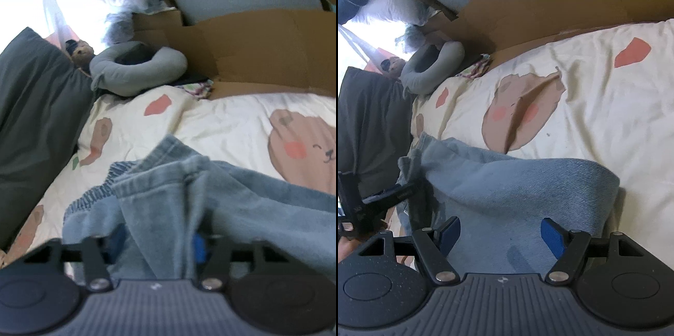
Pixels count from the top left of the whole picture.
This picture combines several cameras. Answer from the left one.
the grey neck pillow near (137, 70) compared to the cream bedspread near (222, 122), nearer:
cream bedspread
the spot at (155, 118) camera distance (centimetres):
41.5
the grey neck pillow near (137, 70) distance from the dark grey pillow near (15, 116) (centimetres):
36.4
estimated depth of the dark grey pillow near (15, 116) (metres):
0.392
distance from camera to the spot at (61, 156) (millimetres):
498
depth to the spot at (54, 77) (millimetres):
462
